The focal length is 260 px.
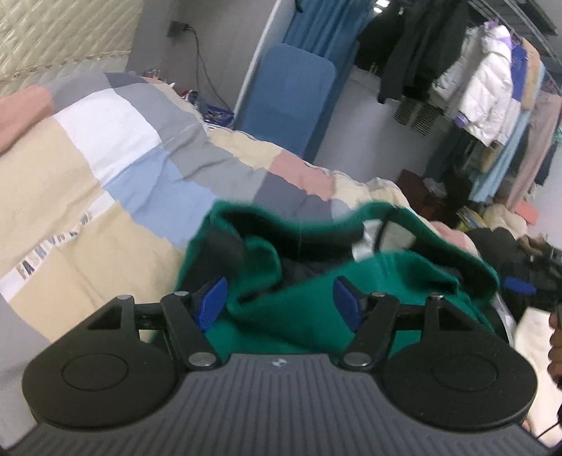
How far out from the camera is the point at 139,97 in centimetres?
48.1

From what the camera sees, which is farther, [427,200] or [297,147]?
[427,200]

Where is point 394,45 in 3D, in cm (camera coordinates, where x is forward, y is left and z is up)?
(130.3, -72.5, 111.0)

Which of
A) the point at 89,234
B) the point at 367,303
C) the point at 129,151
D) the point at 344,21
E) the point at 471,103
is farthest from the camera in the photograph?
the point at 344,21

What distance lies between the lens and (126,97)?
1.464ft

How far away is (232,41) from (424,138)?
188.6cm

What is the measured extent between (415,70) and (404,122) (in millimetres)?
870

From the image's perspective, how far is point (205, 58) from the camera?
114.5cm

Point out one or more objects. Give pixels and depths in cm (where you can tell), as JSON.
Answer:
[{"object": "green garment", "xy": [309, 284]}, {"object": "rack", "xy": [508, 34]}, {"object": "patchwork quilt", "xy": [134, 168], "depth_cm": 39.9}, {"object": "blue chair", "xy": [292, 95], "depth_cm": 123.5}]

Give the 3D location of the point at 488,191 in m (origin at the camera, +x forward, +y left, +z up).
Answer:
(1.331, -1.357, 0.182)

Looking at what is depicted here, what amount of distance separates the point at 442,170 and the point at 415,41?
4.581 ft

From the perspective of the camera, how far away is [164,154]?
461 millimetres

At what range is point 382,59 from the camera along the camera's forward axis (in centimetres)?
147.9

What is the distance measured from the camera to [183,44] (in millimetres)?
1089

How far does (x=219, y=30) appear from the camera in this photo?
106.2 centimetres

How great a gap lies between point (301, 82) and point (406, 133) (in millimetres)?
1401

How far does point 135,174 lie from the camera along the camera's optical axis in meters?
0.396

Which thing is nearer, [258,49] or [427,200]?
[258,49]
